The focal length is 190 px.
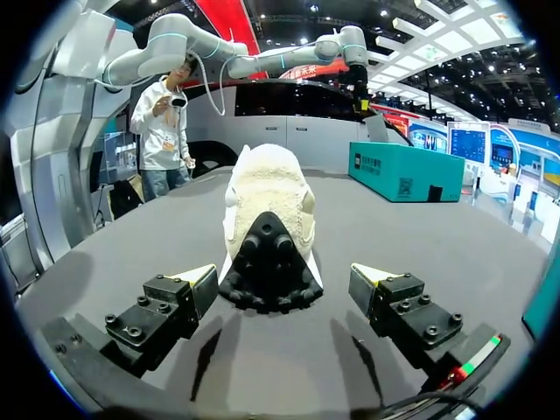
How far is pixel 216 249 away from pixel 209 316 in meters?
0.11

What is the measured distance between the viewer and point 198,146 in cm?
250.3

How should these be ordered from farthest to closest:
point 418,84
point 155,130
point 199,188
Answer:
point 418,84 → point 155,130 → point 199,188

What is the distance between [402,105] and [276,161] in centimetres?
658.1

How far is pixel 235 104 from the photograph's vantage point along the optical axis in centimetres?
237.6

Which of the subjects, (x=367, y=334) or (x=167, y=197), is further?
(x=167, y=197)

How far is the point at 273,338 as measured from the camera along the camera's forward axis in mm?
105

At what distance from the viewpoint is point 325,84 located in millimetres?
2244

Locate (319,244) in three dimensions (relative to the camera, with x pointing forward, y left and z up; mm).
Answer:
(234, -46, -56)

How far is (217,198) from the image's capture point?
425 mm

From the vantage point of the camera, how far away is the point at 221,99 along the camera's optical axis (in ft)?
7.70

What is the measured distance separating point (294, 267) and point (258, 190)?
5.4 cm

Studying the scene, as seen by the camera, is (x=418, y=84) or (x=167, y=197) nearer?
(x=167, y=197)

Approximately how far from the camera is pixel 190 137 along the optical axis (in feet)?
8.16

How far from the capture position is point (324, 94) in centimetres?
229.9

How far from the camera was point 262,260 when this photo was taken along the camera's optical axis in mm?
108

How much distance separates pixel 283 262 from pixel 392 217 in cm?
28.9

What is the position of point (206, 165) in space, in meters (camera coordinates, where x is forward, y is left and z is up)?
(2.566, 1.165, 0.532)

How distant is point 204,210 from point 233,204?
0.841 feet

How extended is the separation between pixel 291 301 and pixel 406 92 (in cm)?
689.5

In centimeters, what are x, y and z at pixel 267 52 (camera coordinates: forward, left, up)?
(58.9, 7.1, 62.5)

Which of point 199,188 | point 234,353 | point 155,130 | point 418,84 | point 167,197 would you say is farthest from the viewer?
point 418,84
